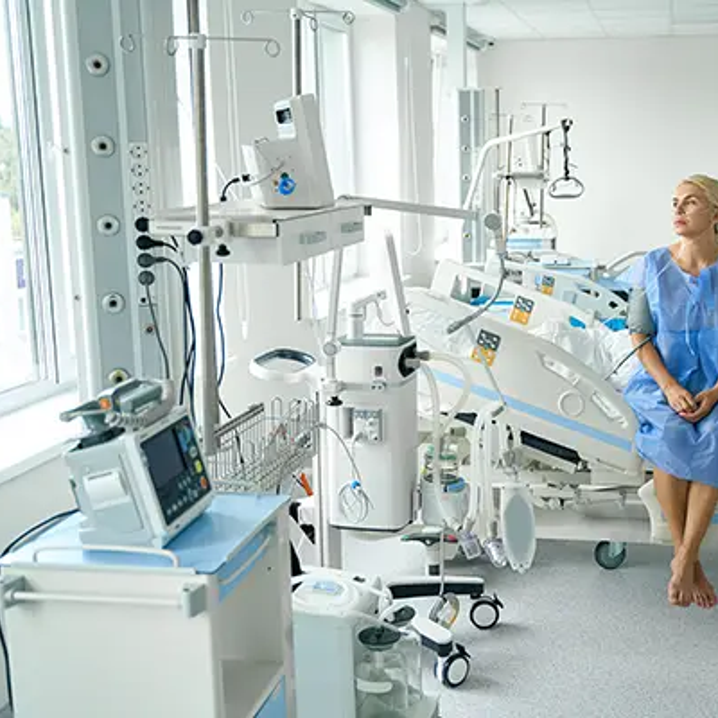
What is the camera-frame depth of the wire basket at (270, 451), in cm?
237.1
